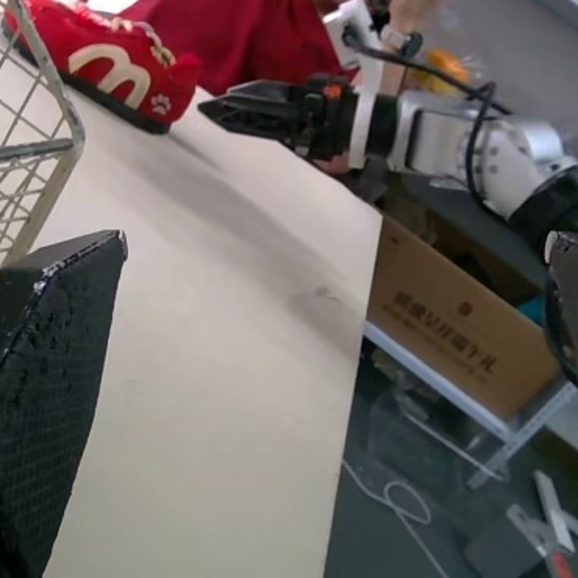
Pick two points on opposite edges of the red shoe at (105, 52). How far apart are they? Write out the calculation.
Actual span ≈ 6.6 cm
Opposite edges: (82, 91), (125, 20)
Apparent span = √((125 - 82)² + (91 - 20)²) = 83 px
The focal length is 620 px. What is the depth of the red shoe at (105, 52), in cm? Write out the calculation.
Depth = focal length · actual span / apparent span = 620 · 6.6 / 83 = 49.3 cm
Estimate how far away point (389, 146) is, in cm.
46.7
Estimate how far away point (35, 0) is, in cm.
47.3
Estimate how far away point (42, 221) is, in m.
0.20
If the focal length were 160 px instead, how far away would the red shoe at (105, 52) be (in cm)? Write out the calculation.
Depth = focal length · actual span / apparent span = 160 · 6.6 / 83 = 12.7 cm
